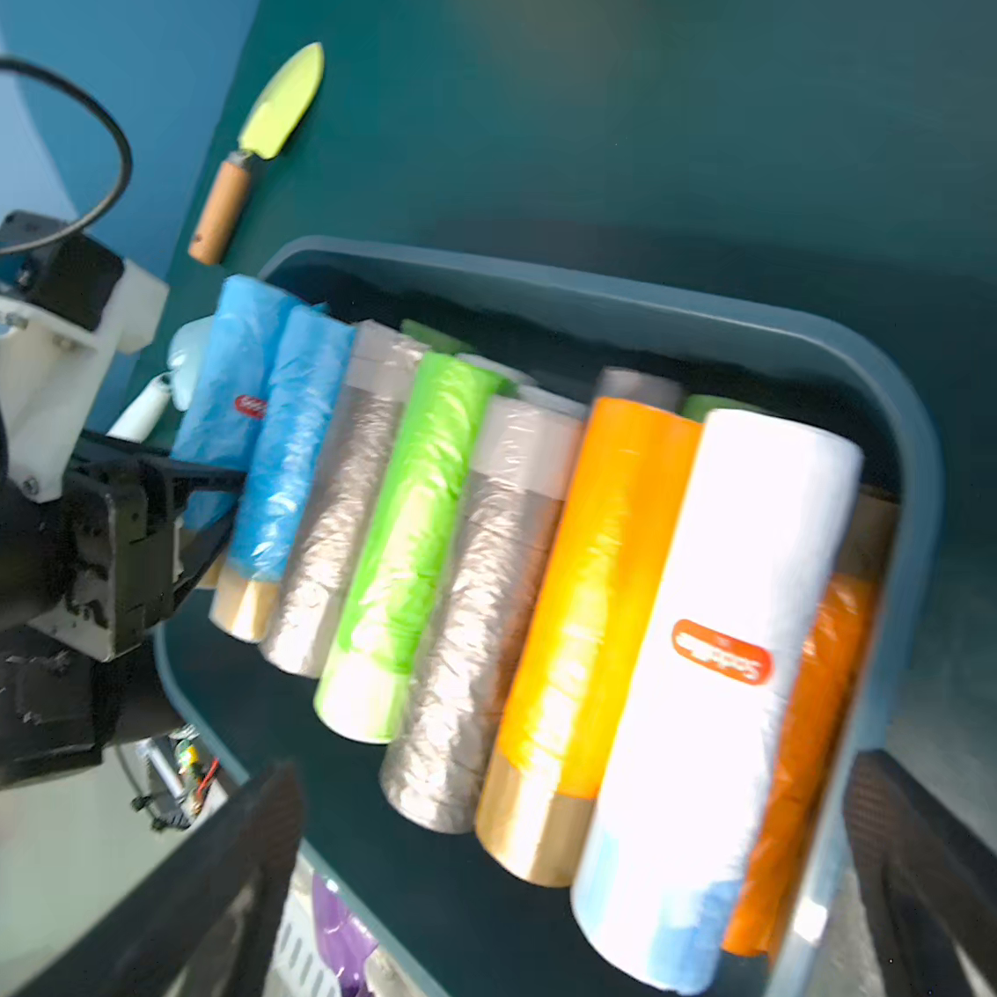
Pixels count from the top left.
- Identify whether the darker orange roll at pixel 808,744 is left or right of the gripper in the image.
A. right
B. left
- A. right
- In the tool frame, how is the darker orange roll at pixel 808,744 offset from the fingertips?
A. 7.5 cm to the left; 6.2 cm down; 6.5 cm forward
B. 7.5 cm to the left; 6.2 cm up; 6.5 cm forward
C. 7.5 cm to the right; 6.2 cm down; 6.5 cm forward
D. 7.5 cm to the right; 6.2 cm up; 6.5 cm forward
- C. 7.5 cm to the right; 6.2 cm down; 6.5 cm forward
